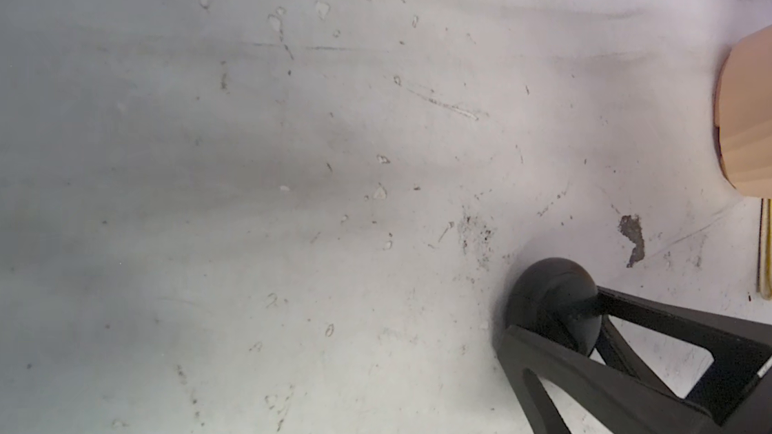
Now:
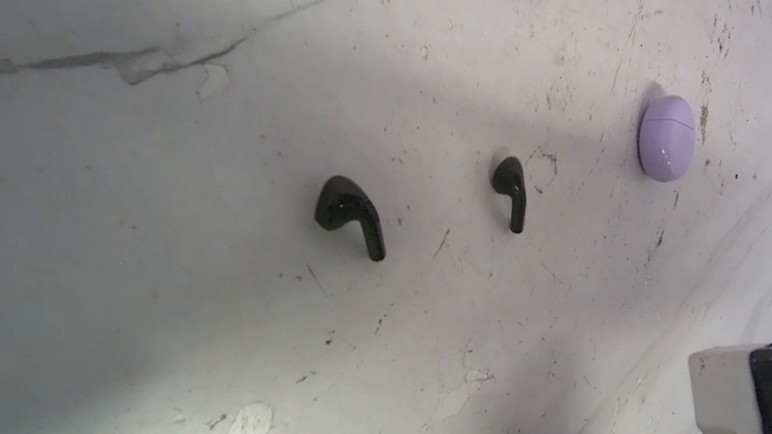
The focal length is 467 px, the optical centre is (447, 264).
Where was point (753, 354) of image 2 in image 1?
moved
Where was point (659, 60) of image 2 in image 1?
hidden
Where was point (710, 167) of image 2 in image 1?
out of view
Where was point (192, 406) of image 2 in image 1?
out of view
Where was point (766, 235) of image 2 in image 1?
out of view
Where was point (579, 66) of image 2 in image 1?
out of view
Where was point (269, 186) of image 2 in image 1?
out of view
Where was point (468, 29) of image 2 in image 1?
out of view
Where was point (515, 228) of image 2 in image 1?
out of view
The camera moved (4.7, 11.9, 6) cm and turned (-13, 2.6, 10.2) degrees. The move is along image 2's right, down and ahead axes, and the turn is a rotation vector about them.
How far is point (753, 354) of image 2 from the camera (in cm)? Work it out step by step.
Match in image 1: it moved, so can't triangulate
Estimated depth ≈ 15.2 cm
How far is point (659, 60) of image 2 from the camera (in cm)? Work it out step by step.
Match in image 1: hidden, so can't triangulate
Estimated depth ≈ 30.3 cm
